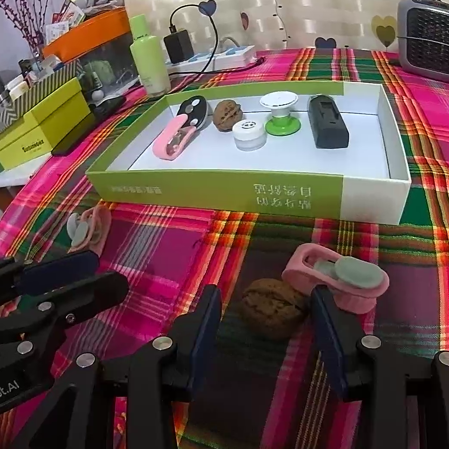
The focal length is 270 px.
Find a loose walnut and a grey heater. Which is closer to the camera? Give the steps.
Loose walnut: at (272, 313), depth ≈ 10.5 cm
Grey heater: at (433, 39), depth ≈ 25.1 cm
Comparison: 10.5 < 25.1
Closer: loose walnut
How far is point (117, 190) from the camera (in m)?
0.189
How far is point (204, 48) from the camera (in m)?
0.541
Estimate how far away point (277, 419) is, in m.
0.092
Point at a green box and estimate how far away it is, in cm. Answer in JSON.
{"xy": [222, 191], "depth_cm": 16.2}
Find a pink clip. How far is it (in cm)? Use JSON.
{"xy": [335, 285], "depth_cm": 11.0}
